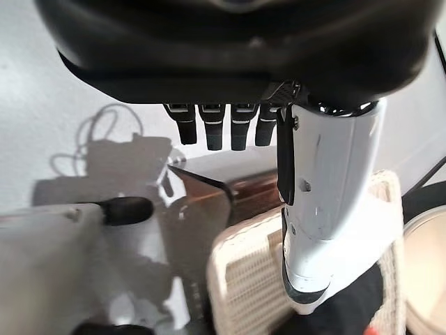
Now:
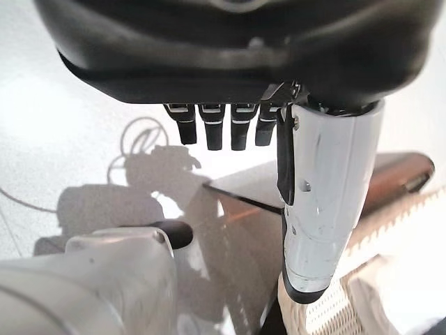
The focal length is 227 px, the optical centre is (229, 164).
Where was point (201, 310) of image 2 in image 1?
[154, 283]
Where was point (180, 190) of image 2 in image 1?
[143, 167]
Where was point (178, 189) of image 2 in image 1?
[142, 166]
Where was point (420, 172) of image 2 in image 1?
hidden
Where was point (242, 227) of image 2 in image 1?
[202, 208]
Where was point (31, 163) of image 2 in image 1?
out of view
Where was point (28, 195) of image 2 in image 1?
out of view
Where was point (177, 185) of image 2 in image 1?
[141, 163]
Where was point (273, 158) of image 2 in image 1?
hidden
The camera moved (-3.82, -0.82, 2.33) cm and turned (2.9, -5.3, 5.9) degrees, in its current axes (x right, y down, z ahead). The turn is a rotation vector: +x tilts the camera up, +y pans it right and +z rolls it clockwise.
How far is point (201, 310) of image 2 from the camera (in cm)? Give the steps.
In image 1: (154, 283)
Lens distortion: small
With the camera's turn undone = (154, 283) rotated by (-2.9, 5.3, -5.9) degrees = (188, 301)
Disparity in x = 188 - 201 = -13 px
Pixels from centre = 188 - 229 = -41 px
Depth = (focal length * move right - pixels from centre * move ahead) / disparity = (227 * (-3.82) - (-41) * 2.33) / (-13) = (-867.14 - (-95.53)) / (-13) = -771.61 / (-13) = 59.4 cm
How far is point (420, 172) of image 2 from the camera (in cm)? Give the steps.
In image 1: hidden, so can't triangulate
Estimated depth ≈ 35.0 cm
